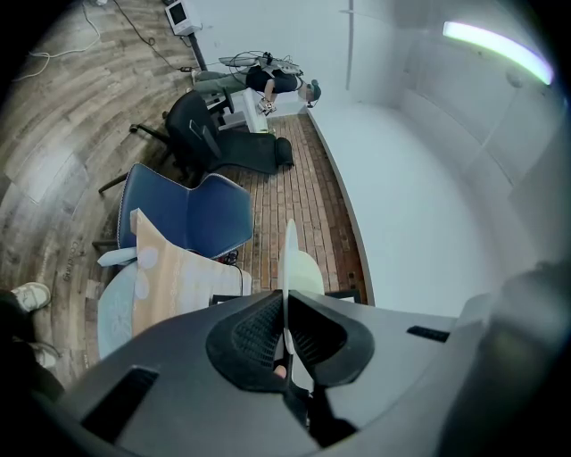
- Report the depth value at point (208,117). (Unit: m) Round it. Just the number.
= 0.85
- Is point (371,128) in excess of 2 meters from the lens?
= No.
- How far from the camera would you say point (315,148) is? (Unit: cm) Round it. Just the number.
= 128
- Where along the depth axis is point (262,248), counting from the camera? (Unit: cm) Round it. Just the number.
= 89
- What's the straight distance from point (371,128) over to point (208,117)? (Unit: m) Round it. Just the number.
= 1.69
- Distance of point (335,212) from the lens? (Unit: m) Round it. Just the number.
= 0.93
